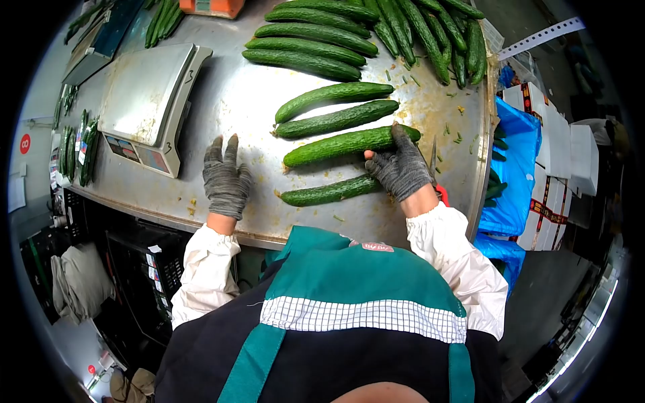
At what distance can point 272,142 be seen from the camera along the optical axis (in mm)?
404

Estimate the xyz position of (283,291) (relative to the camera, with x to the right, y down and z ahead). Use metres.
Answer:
(-0.040, 0.089, 0.193)

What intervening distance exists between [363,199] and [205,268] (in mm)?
329

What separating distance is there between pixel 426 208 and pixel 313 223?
9.17 inches

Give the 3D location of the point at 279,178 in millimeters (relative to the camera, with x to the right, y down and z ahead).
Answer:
(-89, -51, 416)

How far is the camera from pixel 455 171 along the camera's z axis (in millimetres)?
406

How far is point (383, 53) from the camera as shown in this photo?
1.175ft

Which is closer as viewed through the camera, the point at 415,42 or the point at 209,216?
the point at 209,216

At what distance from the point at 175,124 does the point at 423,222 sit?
494 mm

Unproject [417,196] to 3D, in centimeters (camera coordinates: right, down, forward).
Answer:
(13.9, -0.9, 28.2)

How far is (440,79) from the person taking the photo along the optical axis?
36.2cm

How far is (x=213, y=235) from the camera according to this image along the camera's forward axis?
294 mm

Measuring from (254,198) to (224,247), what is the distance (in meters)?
0.152

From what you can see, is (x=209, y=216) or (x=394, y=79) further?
(x=394, y=79)

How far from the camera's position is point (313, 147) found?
0.327 m

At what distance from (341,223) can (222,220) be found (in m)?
0.240

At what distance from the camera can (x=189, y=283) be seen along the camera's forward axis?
261mm

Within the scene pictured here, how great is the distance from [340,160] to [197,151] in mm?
326

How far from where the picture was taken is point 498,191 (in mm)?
628

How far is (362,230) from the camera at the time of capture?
43.8 centimetres

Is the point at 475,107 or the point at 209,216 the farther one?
the point at 475,107
